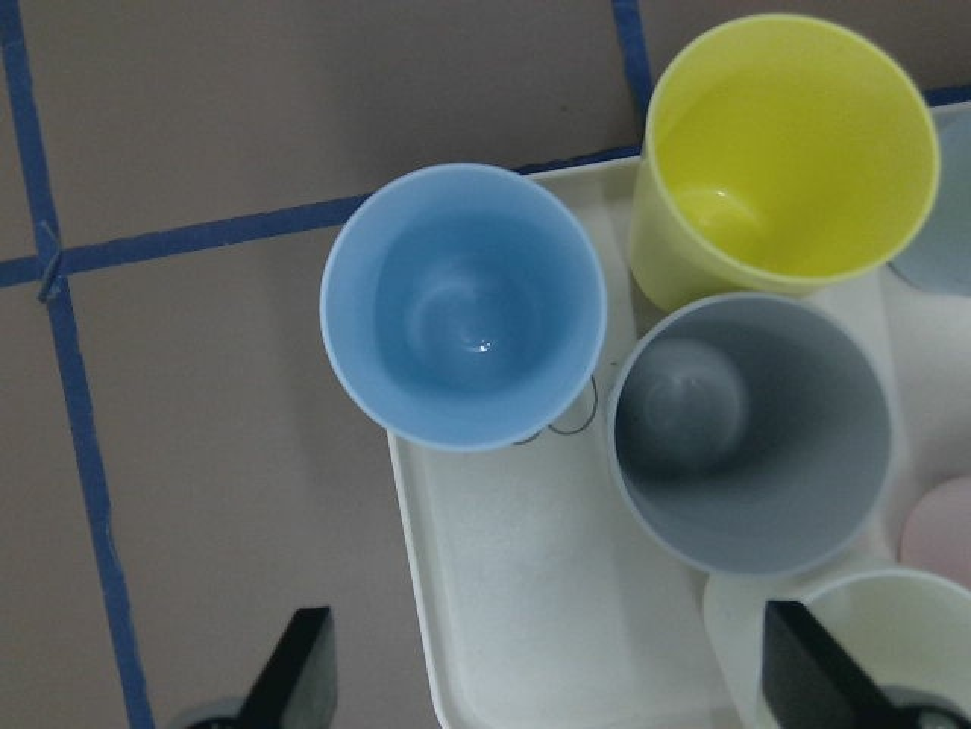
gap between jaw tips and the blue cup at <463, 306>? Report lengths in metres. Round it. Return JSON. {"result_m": 0.13}
